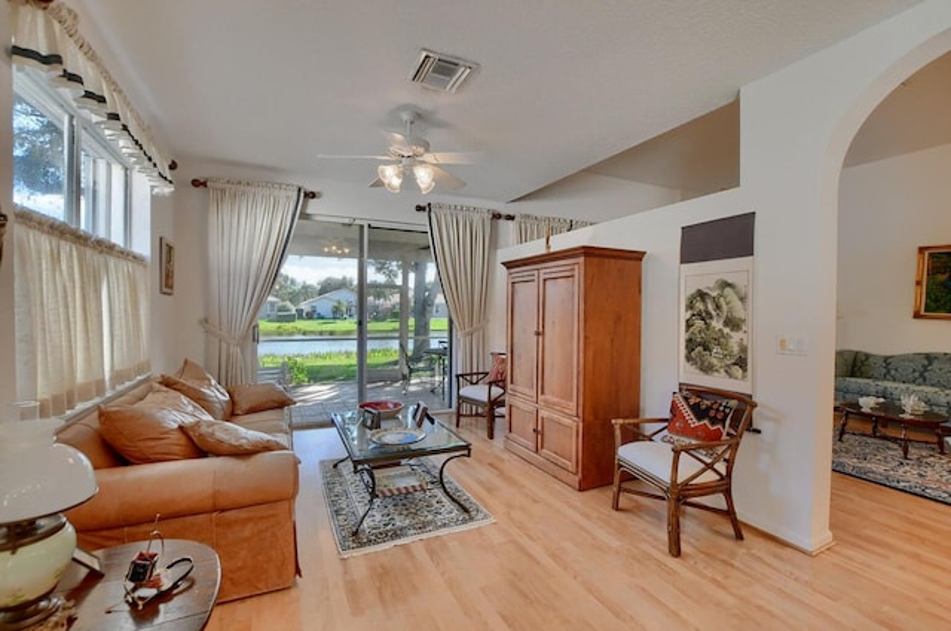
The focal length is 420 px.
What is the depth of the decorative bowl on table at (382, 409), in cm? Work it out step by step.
Endpoints: (358, 406), (403, 406)
Physical size ≈ 35.4 cm
Size in pixels = 403 − 358 = 45 px
Depth = focal length × physical size ÷ size in pixels = 420 × 35.4 ÷ 45 = 330.4 cm
